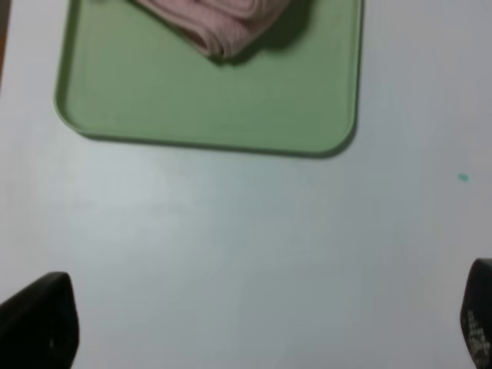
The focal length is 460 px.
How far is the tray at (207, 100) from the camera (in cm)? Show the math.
Physical size ~ 25.8 cm
Opposite edges: (60, 61), (357, 79)
Apparent size = sqrt((357 - 60)**2 + (79 - 61)**2) = 298 px
Depth = focal length * physical size / apparent size = 460 * 25.8 / 298 = 39.8 cm
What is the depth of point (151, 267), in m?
0.384
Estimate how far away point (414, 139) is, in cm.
39.6
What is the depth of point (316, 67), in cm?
40.5
